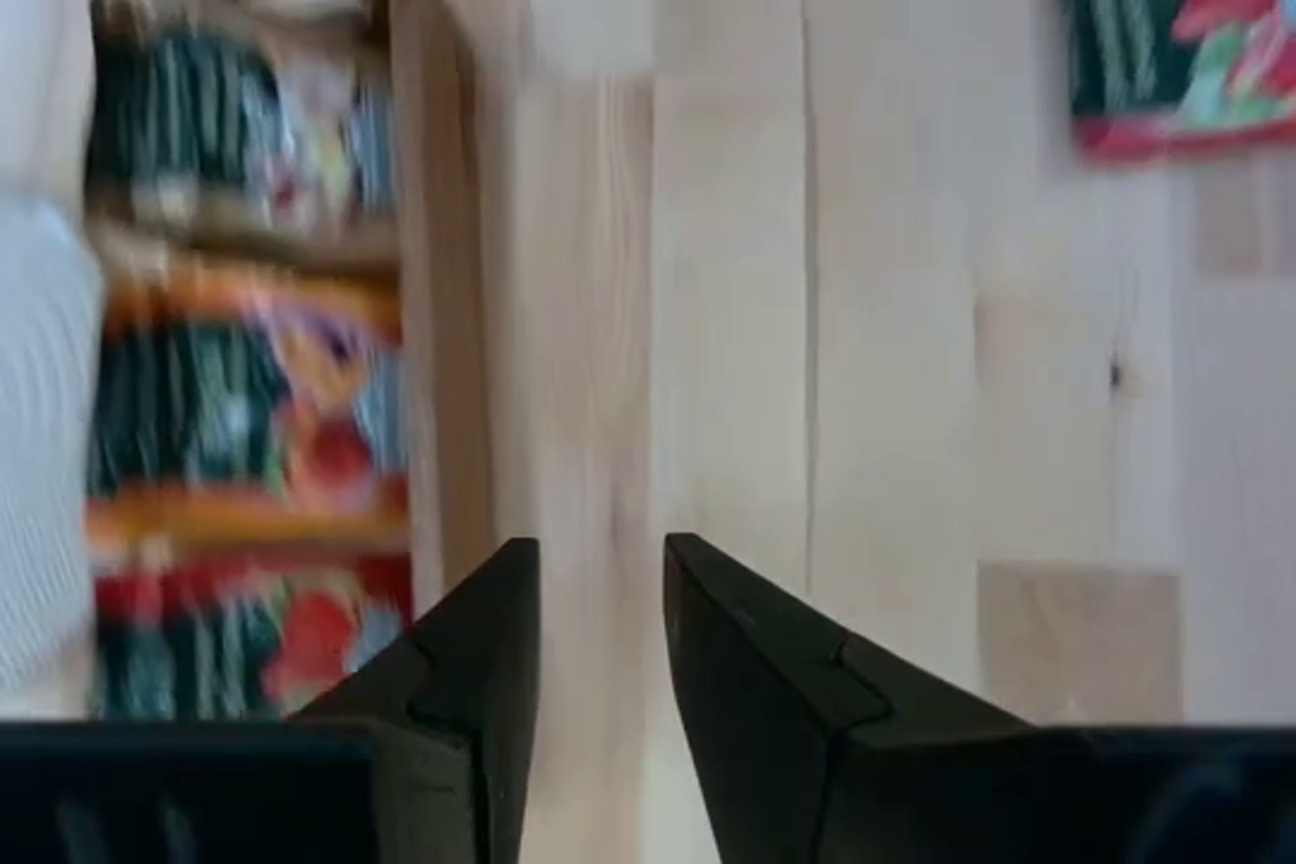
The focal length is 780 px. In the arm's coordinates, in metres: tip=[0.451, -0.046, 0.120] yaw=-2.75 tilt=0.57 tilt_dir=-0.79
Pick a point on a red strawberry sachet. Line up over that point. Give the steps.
Red strawberry sachet: at (1184, 63)
Where the gripper would land: (668, 575)
Offset right in the picture: about 0.137 m
Offset up in the picture: about 0.130 m
Picture right, in the arm's axes = (cos(yaw), sin(yaw)) = (cos(-2.75), sin(-2.75)) = (-0.924, -0.382)
Picture up, in the arm's axes = (-sin(yaw), cos(yaw)) = (0.382, -0.924)
Move = offset right * picture right + offset up * picture up = 0.137 * (-0.924, -0.382) + 0.130 * (0.382, -0.924) = (-0.077, -0.172) m
Goal = tip + move = (0.451, -0.046) + (-0.077, -0.172) = (0.374, -0.218) m
Length of the move = sqrt((-0.077)^2 + (-0.172)^2) = 0.188 m
Already lined up (within 0.02 m)? 0.188 >= 0.02, so no
